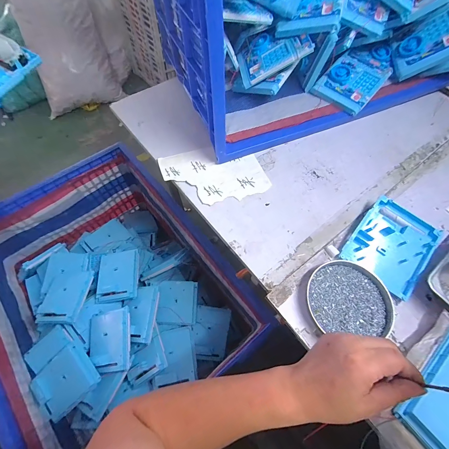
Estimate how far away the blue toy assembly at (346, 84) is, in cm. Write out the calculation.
Endpoints: (386, 44), (334, 104)
Actual size ~ 19.7 cm
Size in the image = sqrt((386 - 334)**2 + (104 - 44)**2) = 79 px
Focal length ~ 250 px
Depth = focal length * actual size / size in the image = 250 * 19.7 / 79 = 62.3 cm
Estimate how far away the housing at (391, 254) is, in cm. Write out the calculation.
Endpoints: (356, 226), (425, 268)
Actual size ~ 14.8 cm
Size in the image = sqrt((425 - 356)**2 + (268 - 226)**2) = 81 px
Depth = focal length * actual size / size in the image = 250 * 14.8 / 81 = 45.7 cm
